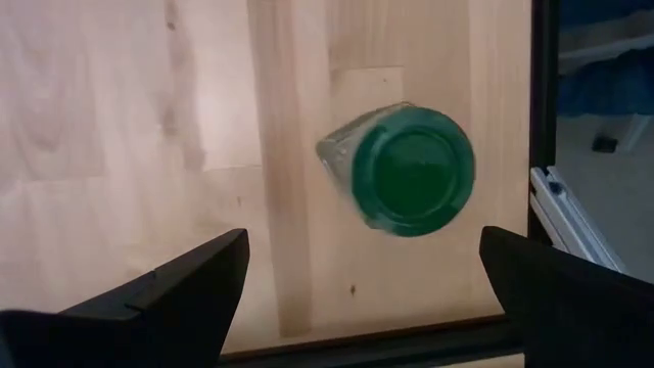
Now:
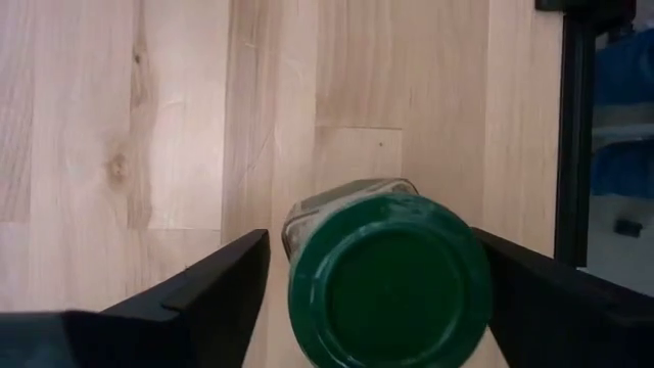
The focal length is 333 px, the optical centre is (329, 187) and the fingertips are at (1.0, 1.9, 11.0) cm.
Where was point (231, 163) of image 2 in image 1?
[263, 110]
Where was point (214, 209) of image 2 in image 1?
[253, 148]
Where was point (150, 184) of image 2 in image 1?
[199, 134]
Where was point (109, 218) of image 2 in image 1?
[170, 164]
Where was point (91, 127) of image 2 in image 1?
[142, 90]
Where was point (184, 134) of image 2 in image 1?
[220, 89]
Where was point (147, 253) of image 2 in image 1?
[206, 189]
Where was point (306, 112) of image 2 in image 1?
[320, 60]
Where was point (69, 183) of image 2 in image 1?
[133, 140]
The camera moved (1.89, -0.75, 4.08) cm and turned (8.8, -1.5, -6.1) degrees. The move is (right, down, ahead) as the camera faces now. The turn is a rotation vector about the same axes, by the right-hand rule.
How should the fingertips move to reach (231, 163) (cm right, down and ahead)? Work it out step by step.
In image 1: (263, 110)
Lens distortion: small
Corrected for the turn = (263, 110) rotated by (-8.8, 1.5, 6.1) degrees = (279, 157)
Parallax in x = 279 - 231 = 48 px
Pixels from centre = 279 - 329 = -50 px
Depth = (focal length * move right - pixels from centre * move ahead) / parallax = (333 * 1.89 - (-50) * 4.08) / 48 = (629.37 - (-204)) / 48 = 833.37 / 48 = 17.4 cm
Right of the camera = (x - centre x) * depth / focal length = (231 - 329) * 17.4 / 333 = -5.1 cm
Down from the camera = (y - centre y) * depth / focal length = (163 - 187) * 17.4 / 333 = -1.3 cm
Offset = (right, down, depth) - fingertips = (-5.1, -1.3, 17.4) - (1.0, 1.9, 11.0) = (-6.1, -3.2, 6.4) cm
Would closing now pinch that exact spot? no
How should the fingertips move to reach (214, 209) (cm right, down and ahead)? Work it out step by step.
In image 1: (253, 148)
Lens distortion: small
Corrected for the turn = (253, 148) rotated by (-8.8, 1.5, 6.1) degrees = (264, 192)
Parallax in x = 264 - 214 = 50 px
Pixels from centre = 264 - 329 = -65 px
Depth = (focal length * move right - pixels from centre * move ahead) / parallax = (333 * 1.89 - (-65) * 4.08) / 50 = (629.37 - (-265.2)) / 50 = 894.57 / 50 = 17.9 cm
Right of the camera = (x - centre x) * depth / focal length = (214 - 329) * 17.9 / 333 = -6.2 cm
Down from the camera = (y - centre y) * depth / focal length = (209 - 187) * 17.9 / 333 = 1.2 cm
Offset = (right, down, depth) - fingertips = (-6.2, 1.2, 17.9) - (1.0, 1.9, 11.0) = (-7.2, -0.7, 6.9) cm
Would closing now pinch that exact spot? no
